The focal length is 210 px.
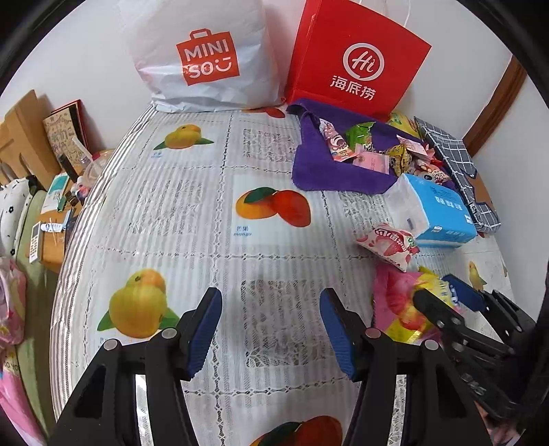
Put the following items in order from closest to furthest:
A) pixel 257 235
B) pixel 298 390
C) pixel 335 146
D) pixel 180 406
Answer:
pixel 180 406 < pixel 298 390 < pixel 257 235 < pixel 335 146

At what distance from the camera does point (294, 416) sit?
0.407 feet

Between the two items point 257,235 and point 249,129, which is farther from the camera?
point 249,129

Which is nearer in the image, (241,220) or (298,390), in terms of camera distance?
(298,390)

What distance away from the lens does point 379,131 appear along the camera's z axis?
376 mm

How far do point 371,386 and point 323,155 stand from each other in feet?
0.781

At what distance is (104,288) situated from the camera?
0.476ft

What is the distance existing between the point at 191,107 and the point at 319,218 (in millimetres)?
297

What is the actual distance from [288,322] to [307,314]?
19 millimetres

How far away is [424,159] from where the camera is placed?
0.281 meters

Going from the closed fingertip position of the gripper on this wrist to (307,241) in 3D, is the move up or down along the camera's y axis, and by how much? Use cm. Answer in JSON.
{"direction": "up", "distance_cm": 3.2}

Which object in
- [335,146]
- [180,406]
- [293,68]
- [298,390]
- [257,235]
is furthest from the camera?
[293,68]

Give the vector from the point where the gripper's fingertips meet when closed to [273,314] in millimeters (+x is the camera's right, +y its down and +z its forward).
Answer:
(3, 29, 39)

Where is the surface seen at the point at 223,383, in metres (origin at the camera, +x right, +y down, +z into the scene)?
(-0.037, 0.112, 0.132)

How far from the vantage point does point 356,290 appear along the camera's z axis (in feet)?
0.638

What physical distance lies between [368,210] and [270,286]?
0.549 feet

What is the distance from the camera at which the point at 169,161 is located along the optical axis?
0.241 m

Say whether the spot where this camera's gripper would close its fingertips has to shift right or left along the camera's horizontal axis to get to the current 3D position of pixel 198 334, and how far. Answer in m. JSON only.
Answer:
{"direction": "left", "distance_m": 0.030}

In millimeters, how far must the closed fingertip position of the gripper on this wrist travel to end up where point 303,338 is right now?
64

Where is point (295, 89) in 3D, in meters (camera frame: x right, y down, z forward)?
(0.048, -0.290, 0.333)

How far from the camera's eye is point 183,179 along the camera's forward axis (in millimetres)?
229

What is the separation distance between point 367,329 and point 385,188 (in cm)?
24.8

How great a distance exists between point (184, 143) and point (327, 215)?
0.715 ft

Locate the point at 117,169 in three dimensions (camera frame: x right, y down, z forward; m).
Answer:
(-0.210, -0.095, 0.221)

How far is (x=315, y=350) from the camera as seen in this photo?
15.6 cm

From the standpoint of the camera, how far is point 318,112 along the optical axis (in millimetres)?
348
